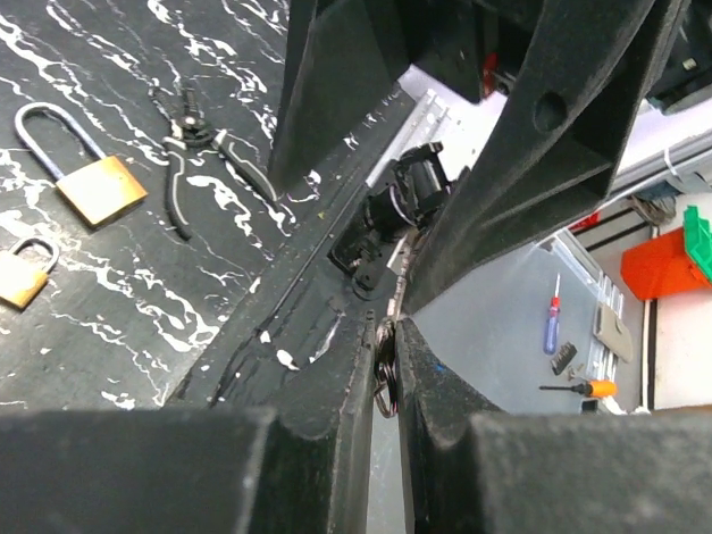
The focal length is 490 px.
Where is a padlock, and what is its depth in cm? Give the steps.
Position in the image: (101, 188)
Opposite edges: (29, 103), (120, 212)
Apparent size = √((120 − 29)² + (212 − 103)²) = 142 px
Actual size ≈ 12.0 cm
Distance = focal length × actual size ÷ apparent size = 490 × 12.0 ÷ 142 = 41.4 cm
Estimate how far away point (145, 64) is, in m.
0.501
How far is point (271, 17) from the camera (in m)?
0.638
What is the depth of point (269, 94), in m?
0.593
